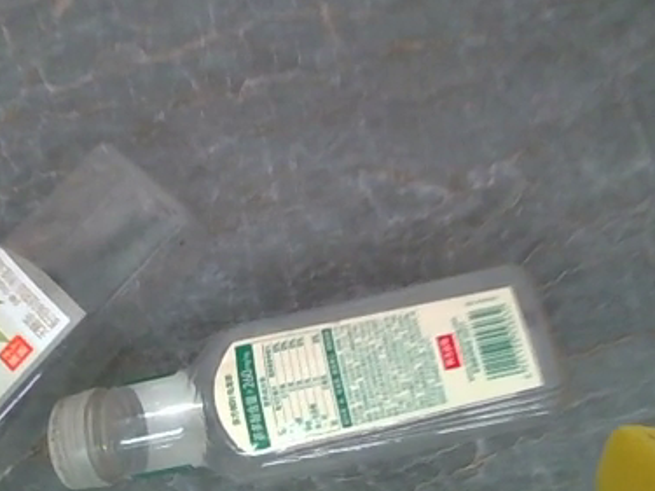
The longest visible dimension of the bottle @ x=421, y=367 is 201 millimeters.
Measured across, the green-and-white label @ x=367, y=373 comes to 40 millimeters.
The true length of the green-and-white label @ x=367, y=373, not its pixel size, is 116 millimeters.
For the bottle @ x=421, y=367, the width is 61 millimeters.
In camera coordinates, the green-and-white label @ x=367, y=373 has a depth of 252 millimeters.
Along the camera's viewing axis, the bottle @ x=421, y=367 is 249 millimeters out.
